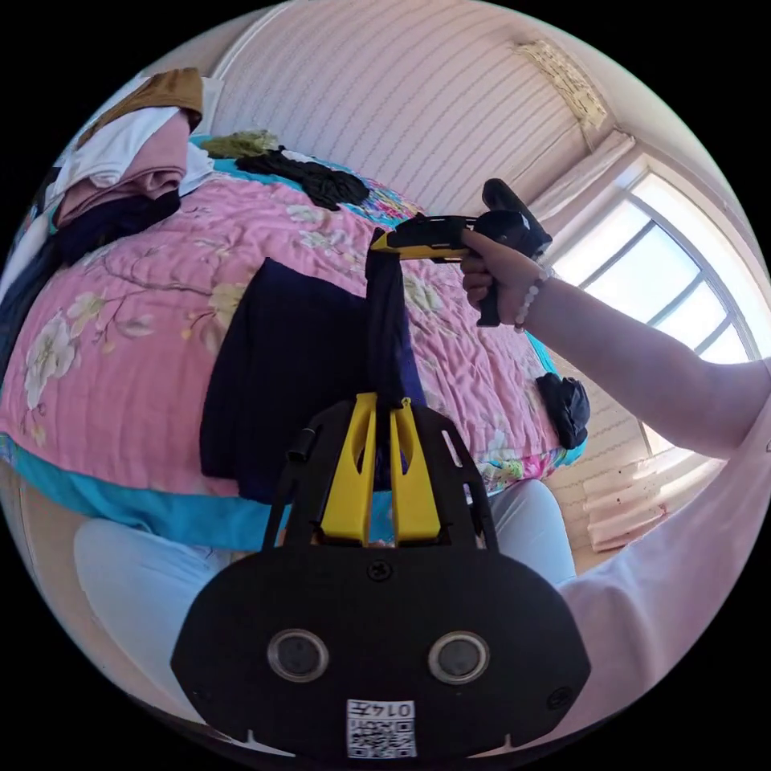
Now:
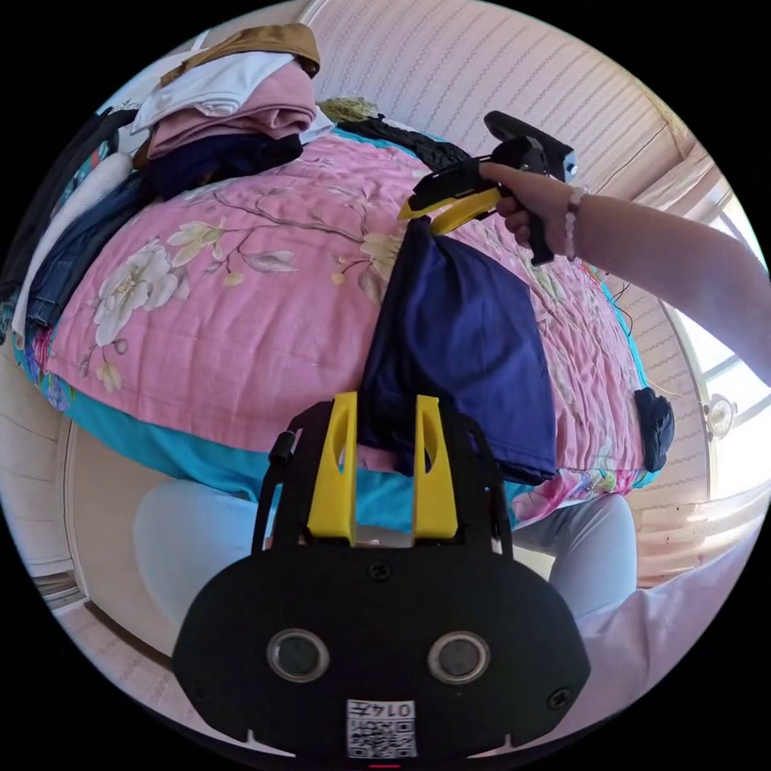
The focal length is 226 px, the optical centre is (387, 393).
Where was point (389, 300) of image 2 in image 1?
[224, 348]
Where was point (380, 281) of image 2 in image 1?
[220, 331]
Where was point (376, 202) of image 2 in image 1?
[234, 250]
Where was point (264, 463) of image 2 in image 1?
[143, 498]
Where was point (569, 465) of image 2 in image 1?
hidden
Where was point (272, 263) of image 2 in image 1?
[136, 328]
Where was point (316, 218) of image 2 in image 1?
[174, 277]
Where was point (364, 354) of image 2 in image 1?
[201, 399]
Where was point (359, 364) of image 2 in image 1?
[197, 408]
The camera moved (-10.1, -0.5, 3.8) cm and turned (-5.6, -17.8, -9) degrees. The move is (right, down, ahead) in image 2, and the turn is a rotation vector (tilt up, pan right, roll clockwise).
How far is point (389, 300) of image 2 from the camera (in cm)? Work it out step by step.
In image 1: (224, 348)
Lens distortion: too large to triangulate
Depth by eye ≈ 21.1 cm
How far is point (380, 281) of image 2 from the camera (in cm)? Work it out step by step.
In image 1: (220, 331)
Lens distortion: too large to triangulate
Depth by eye ≈ 22.1 cm
